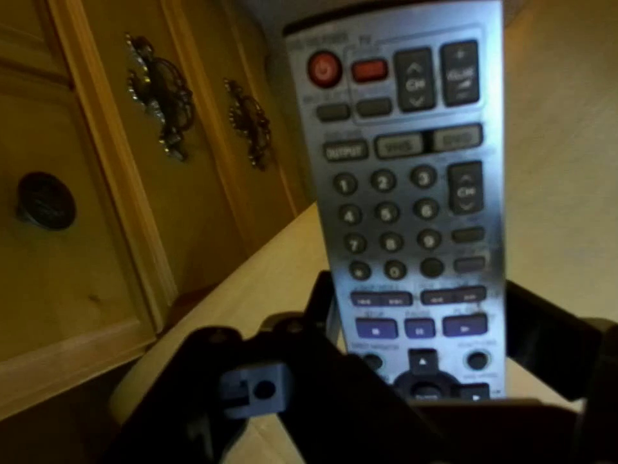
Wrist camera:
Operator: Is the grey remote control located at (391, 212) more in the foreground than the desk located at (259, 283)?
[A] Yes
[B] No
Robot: [A] Yes
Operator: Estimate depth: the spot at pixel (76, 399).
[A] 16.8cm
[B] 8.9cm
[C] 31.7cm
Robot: [C] 31.7cm
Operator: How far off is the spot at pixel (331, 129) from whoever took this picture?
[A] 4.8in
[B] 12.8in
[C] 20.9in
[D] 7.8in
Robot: [A] 4.8in
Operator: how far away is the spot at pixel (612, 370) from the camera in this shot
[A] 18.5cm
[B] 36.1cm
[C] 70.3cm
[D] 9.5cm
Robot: [D] 9.5cm
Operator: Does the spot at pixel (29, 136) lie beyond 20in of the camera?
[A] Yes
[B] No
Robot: [B] No
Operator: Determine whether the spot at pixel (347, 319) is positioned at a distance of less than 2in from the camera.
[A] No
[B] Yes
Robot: [A] No
